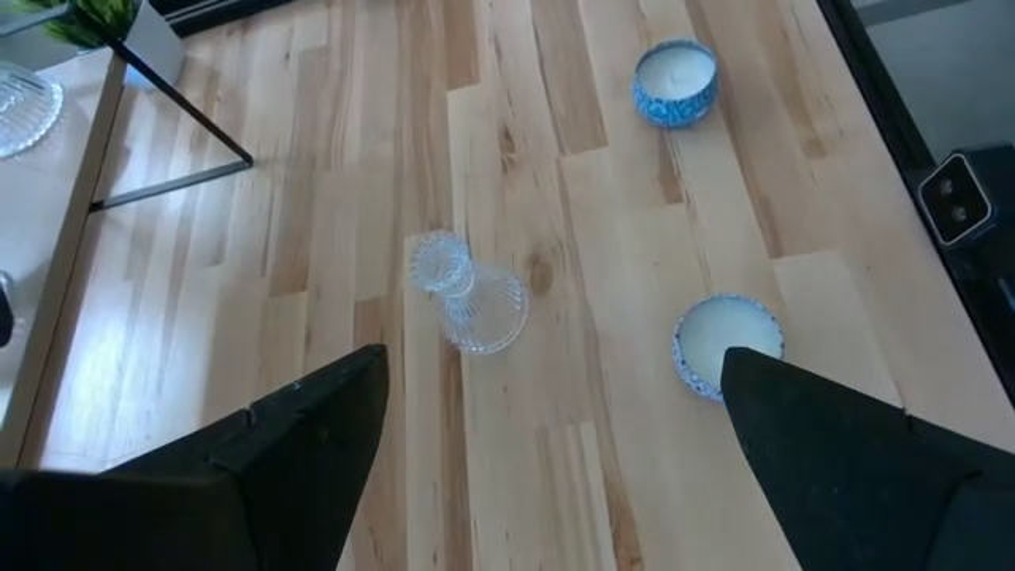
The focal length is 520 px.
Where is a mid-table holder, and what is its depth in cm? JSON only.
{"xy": [465, 294], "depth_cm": 32.6}
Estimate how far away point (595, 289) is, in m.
0.365
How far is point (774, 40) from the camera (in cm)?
40.6
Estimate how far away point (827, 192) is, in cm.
35.0
